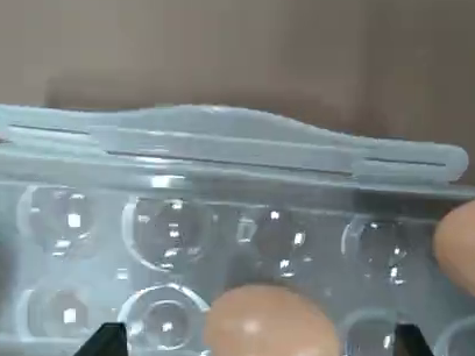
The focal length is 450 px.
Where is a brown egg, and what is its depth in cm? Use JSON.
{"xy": [270, 340], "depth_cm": 17.6}
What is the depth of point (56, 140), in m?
0.185
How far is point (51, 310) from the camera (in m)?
0.209
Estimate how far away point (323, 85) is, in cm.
20.3
